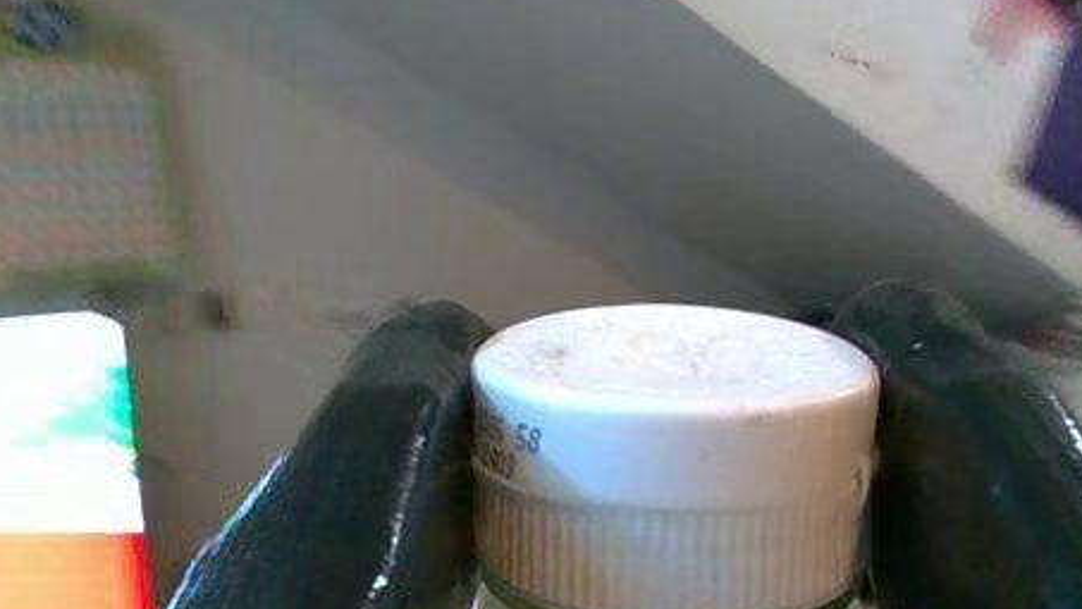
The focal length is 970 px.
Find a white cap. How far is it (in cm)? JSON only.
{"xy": [674, 452], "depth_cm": 6.9}
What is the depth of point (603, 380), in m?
0.075
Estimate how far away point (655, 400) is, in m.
0.071
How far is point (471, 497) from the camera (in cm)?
7.7
